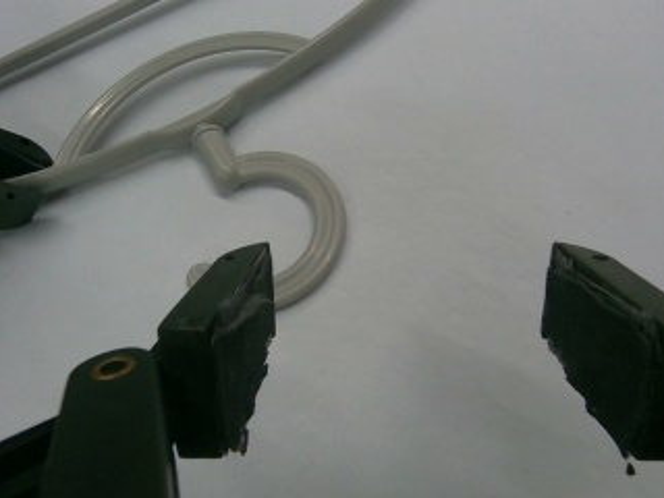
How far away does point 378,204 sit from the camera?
174 mm

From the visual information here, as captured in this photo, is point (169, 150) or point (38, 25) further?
point (38, 25)

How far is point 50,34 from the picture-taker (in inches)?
9.64

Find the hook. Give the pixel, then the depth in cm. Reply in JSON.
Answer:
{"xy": [326, 223], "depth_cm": 17.2}

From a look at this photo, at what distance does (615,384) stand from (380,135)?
0.140 meters

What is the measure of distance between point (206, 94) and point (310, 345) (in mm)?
130

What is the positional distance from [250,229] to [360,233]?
43mm

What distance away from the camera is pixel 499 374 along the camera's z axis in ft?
0.460

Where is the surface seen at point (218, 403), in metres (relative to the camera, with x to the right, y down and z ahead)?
(-0.017, 0.024, 0.071)

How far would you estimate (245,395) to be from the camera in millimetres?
81

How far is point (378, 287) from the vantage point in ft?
0.524

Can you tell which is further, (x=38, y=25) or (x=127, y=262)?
(x=38, y=25)

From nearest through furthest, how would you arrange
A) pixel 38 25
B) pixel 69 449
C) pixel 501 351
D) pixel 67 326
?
1. pixel 69 449
2. pixel 501 351
3. pixel 67 326
4. pixel 38 25

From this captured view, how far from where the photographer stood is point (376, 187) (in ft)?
0.582

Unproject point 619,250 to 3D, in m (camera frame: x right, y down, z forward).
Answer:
(0.101, 0.000, 0.150)

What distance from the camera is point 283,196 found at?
0.601 feet

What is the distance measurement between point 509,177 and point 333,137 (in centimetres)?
7.4

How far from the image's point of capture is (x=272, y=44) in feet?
0.713
